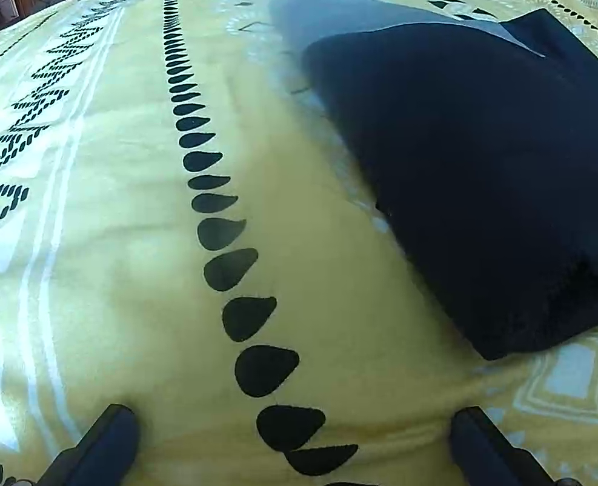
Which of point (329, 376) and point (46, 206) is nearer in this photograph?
point (329, 376)

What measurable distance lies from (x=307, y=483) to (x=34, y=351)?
0.102 meters

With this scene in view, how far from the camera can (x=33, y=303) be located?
0.115m

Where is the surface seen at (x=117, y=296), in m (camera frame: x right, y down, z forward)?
(-0.064, 0.017, 0.120)

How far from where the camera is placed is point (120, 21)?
1.300ft

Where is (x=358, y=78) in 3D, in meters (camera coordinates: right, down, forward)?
(0.030, -0.086, 0.180)

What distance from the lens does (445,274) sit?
0.115m

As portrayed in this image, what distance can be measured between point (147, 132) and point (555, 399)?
0.729ft

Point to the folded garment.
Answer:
(512, 173)

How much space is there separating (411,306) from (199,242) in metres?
0.078

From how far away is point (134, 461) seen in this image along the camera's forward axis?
0.084 metres

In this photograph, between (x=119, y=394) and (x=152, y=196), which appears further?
(x=152, y=196)

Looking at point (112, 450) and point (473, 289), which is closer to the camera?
point (112, 450)

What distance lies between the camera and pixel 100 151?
0.588 ft

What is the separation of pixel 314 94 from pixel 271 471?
0.645 feet

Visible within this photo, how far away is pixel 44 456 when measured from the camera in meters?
0.082

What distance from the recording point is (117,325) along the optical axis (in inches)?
4.42

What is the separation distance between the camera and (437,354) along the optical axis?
4.17 inches
